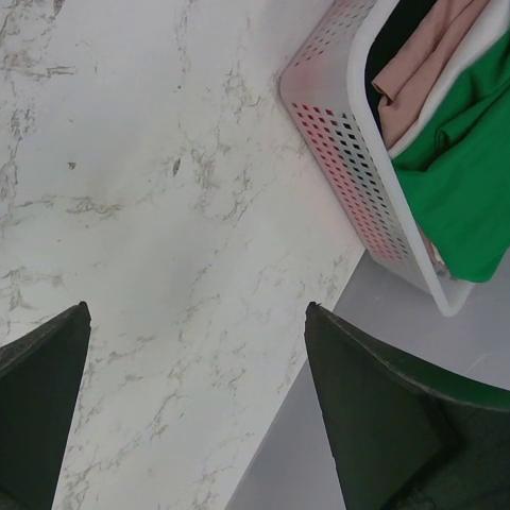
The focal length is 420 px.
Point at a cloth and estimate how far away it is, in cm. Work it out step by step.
Pixel: (407, 79)
Opposite edges: (399, 50), (439, 75)
Apparent span = √((439 - 399)² + (75 - 50)²) = 47 px
True span ≈ 3.5 cm
Depth = focal length · true span / apparent span = 420 · 3.5 / 47 = 31.3 cm
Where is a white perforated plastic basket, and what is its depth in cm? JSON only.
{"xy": [322, 82], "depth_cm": 29.3}
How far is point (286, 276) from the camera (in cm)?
42.1
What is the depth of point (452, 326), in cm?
45.8
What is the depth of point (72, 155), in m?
0.266
